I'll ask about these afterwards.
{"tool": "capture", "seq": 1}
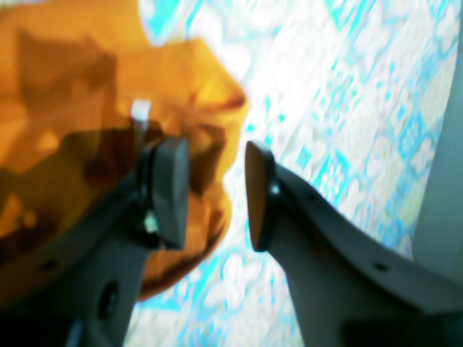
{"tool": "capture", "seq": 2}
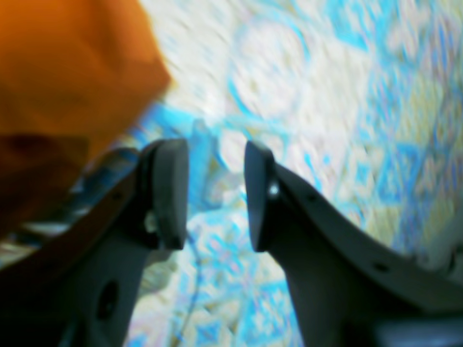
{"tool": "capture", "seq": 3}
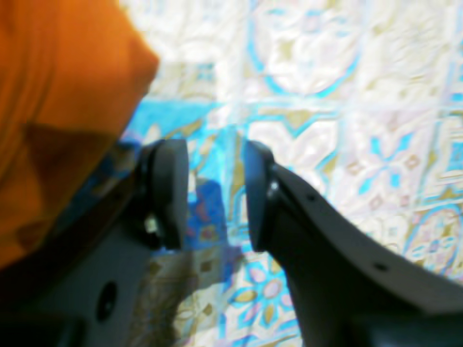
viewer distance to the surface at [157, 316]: 0.161 metres
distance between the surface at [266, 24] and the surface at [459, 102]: 0.200 metres
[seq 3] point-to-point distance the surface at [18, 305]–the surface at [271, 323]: 0.200 metres
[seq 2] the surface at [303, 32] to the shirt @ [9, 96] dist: 0.233 metres
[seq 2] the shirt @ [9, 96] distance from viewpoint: 0.103 metres
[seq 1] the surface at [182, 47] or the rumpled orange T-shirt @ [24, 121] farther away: the surface at [182, 47]
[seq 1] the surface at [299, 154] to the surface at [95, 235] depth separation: 0.275 metres
